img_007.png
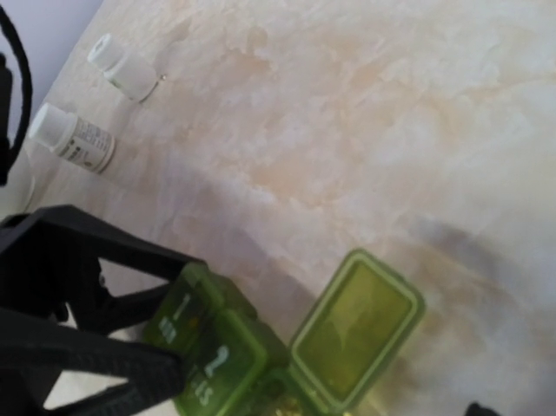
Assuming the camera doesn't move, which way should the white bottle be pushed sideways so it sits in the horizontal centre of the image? right
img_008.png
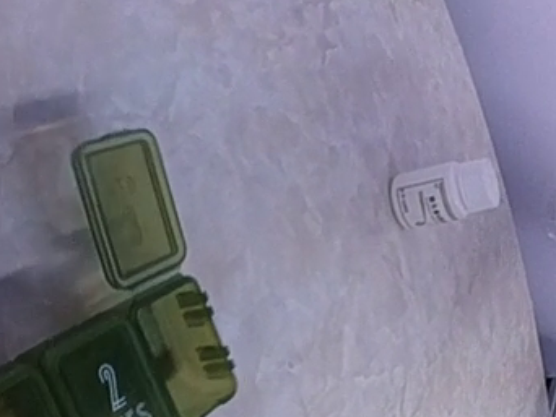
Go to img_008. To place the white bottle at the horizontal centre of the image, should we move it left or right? left
